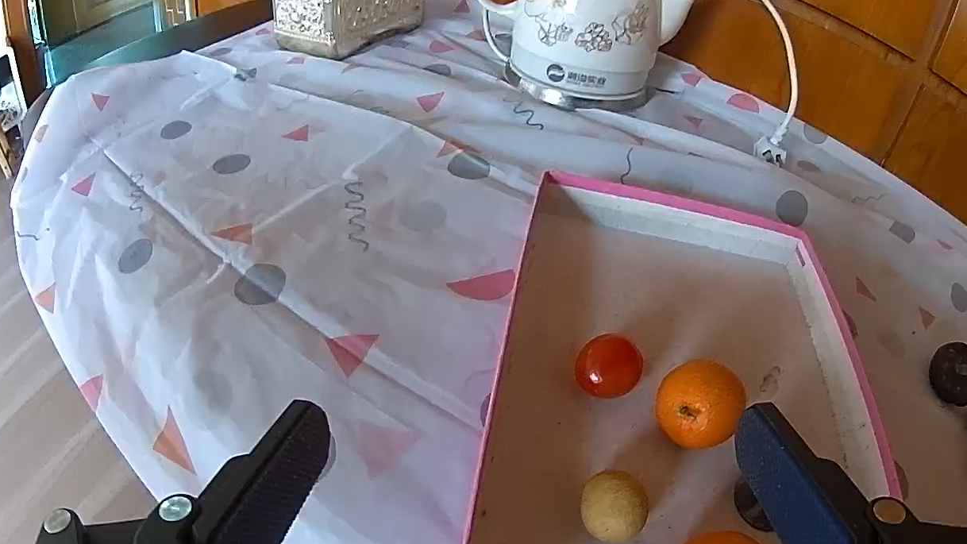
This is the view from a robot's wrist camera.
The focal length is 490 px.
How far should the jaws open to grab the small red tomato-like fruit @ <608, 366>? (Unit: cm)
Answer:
3.0 cm.
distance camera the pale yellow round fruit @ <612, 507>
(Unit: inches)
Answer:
6.2 in.
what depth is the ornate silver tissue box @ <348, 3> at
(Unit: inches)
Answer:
17.9 in.
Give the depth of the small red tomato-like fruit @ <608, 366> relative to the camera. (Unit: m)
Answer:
0.205 m.
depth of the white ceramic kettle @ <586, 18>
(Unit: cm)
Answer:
39.9 cm.
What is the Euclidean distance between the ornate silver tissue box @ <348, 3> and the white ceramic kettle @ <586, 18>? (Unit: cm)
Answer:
26.4 cm.
